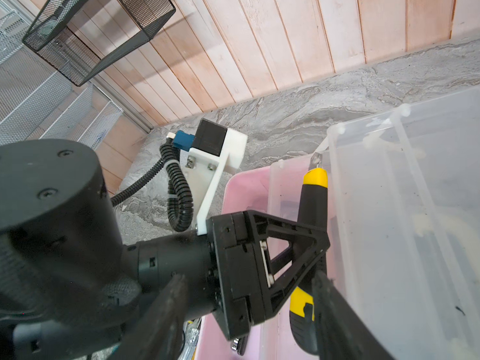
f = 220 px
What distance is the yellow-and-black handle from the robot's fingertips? 0.127m
